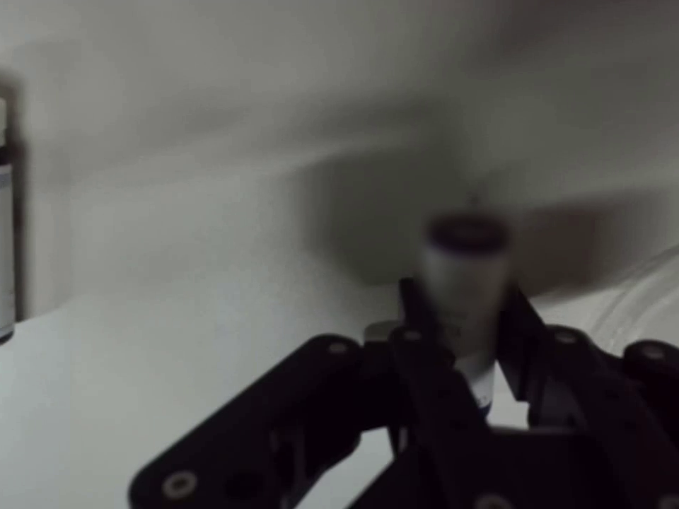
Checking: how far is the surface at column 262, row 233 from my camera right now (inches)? The camera is 6.8in from the surface at column 262, row 233.
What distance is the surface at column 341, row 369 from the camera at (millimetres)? Depth: 115mm.
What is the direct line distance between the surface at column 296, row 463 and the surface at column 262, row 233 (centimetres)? roughly 8.5cm
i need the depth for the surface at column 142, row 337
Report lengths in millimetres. About 186mm from the camera.
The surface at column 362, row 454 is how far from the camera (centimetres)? 19.8cm or so.
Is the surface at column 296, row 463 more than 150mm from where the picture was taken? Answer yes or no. no
